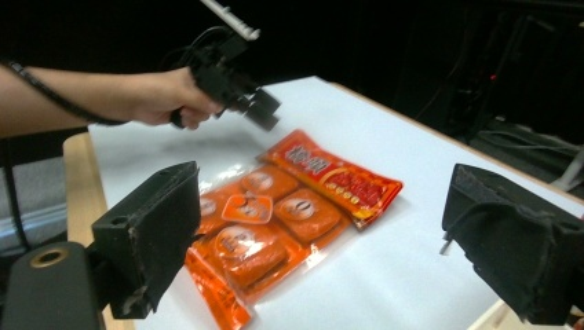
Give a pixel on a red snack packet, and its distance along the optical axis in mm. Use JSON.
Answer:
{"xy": [338, 175], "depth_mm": 392}

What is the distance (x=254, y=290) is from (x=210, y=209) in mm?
101

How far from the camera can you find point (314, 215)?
1.053ft

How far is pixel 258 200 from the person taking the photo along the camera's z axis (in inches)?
13.20

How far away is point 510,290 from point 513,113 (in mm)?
2346

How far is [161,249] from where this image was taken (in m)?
0.07

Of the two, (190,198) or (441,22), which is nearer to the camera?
(190,198)

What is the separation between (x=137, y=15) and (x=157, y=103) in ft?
2.91

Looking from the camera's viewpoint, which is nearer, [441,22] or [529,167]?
[441,22]

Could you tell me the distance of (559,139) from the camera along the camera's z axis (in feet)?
5.81

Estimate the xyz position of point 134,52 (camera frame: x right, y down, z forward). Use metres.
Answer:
(-0.579, -0.412, 1.097)

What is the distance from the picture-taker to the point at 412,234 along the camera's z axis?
0.33 meters

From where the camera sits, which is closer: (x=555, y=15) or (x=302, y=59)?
(x=555, y=15)

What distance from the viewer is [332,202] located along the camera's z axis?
0.35m

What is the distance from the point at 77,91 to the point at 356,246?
0.36 metres

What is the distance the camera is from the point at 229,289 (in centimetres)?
25.4

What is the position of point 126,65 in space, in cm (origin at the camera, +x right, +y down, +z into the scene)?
(-61.3, -36.8, 110.3)

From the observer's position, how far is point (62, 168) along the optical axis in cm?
144.3
